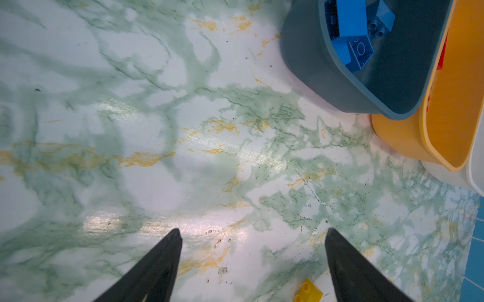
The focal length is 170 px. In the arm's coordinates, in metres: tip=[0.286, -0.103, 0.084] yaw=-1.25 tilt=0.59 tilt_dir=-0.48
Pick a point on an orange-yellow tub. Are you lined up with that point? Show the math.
Orange-yellow tub: at (441, 140)
Going straight down, the gripper lands at: (216, 192)
Gap right in the image ≈ 0.356 m
Gap up in the image ≈ 0.038 m
Image right, in the arm's axes = (cos(yaw), sin(yaw)) = (cos(-1.25), sin(-1.25)) = (0.315, -0.949)
Image up, in the arm's axes = (-sin(yaw), cos(yaw)) = (0.949, 0.315)
Move = gap right · image right + gap up · image up = 0.356 · (0.315, -0.949) + 0.038 · (0.949, 0.315) = (0.148, -0.326) m
Goal = tip + move = (0.286, -0.103) + (0.148, -0.326) = (0.434, -0.429) m
Length of the move = √(0.148² + (-0.326)²) = 0.358 m
Lined up (within 0.02 m)? 0.358 ≥ 0.02, so no
